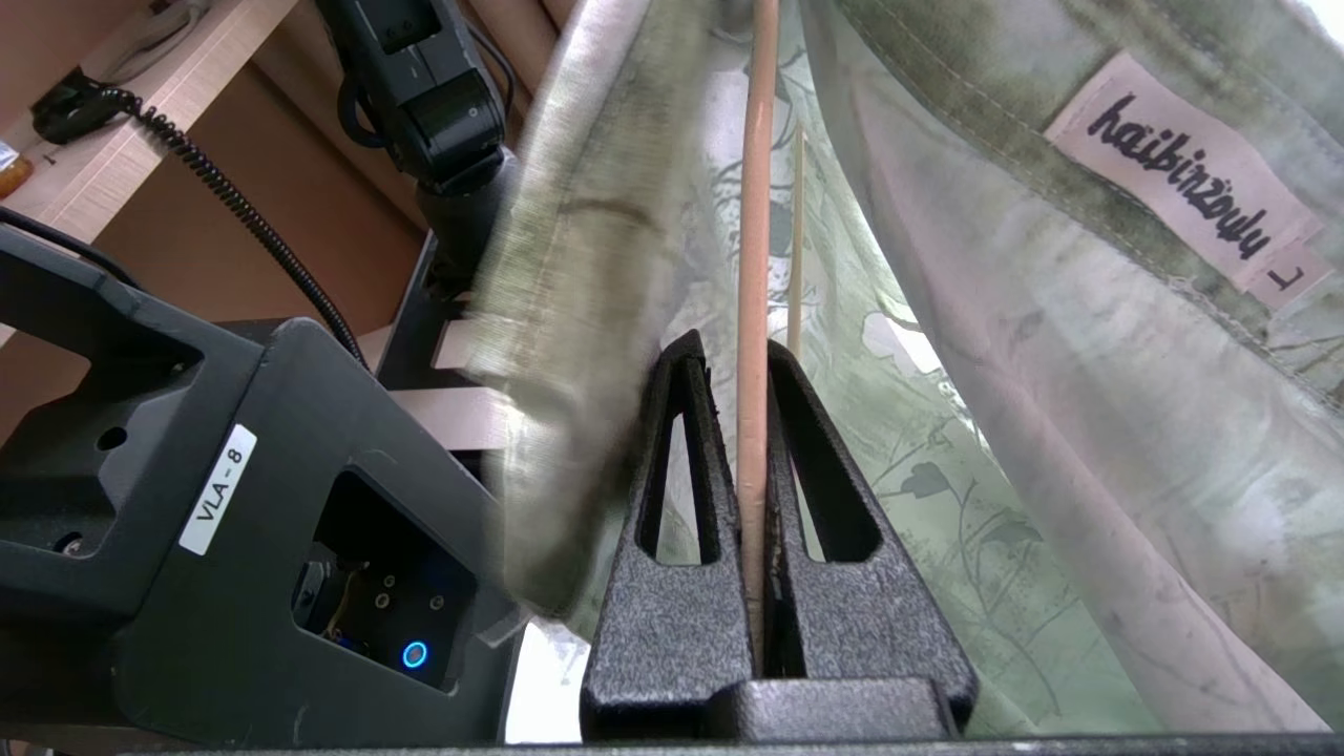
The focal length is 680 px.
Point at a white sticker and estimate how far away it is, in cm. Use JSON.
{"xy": [217, 487], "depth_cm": 21.2}
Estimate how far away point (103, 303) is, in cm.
20.2
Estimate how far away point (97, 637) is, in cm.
17.9
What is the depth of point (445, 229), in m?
0.536
